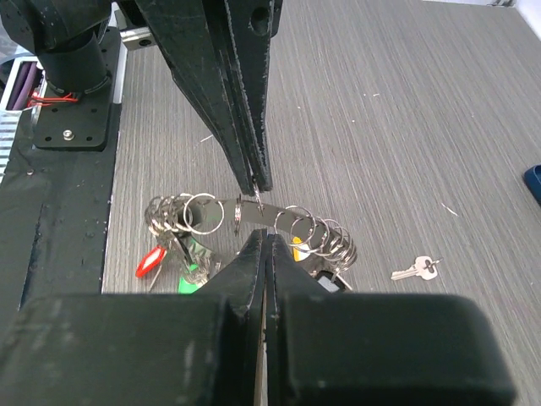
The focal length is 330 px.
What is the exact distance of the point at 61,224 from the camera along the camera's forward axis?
307 millimetres

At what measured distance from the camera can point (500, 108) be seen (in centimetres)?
48.1

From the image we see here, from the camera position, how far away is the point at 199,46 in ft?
0.38

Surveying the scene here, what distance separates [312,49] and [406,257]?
0.32 meters

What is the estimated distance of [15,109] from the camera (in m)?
0.36

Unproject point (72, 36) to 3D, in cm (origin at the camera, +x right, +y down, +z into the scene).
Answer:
(-18.3, -15.2, 30.0)

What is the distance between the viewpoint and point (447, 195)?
390mm

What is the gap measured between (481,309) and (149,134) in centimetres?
39.7

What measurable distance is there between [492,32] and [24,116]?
28.44 inches

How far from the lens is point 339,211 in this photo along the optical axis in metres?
0.36

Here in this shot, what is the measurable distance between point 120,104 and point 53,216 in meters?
0.15

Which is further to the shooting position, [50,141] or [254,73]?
[50,141]

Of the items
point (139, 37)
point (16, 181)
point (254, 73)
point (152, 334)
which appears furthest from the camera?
point (16, 181)

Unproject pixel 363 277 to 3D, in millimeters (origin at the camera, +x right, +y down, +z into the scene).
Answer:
(91, 74, 327)

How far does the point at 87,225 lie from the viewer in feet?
1.02

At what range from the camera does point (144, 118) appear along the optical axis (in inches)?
14.97

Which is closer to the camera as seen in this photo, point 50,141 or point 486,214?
point 50,141

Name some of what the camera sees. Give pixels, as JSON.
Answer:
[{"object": "keyring", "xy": [260, 216]}]
